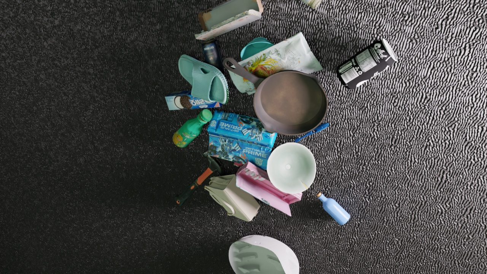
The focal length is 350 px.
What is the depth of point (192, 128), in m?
1.257
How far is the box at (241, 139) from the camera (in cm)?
120.7
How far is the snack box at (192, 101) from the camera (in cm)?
126.0
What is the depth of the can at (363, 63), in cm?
96.3
